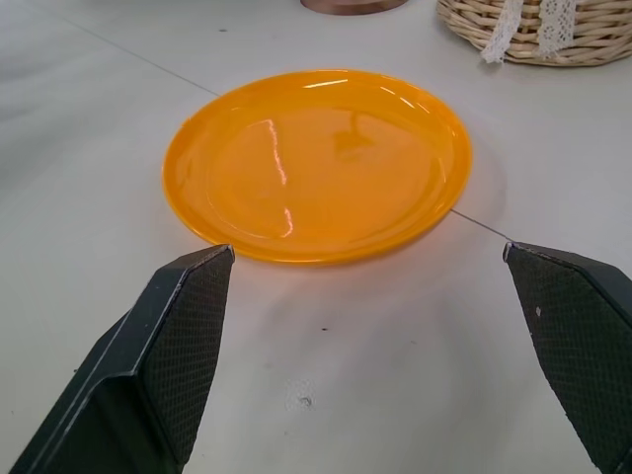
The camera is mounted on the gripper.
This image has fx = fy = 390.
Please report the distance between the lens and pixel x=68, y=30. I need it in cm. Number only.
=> 49.6
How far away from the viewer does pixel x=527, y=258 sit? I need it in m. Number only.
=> 0.093
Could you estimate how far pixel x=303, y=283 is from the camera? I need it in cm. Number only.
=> 20.6
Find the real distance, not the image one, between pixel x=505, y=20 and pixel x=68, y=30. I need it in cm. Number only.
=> 51.2
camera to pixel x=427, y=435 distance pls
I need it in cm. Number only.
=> 15.1
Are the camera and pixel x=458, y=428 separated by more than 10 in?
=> No.
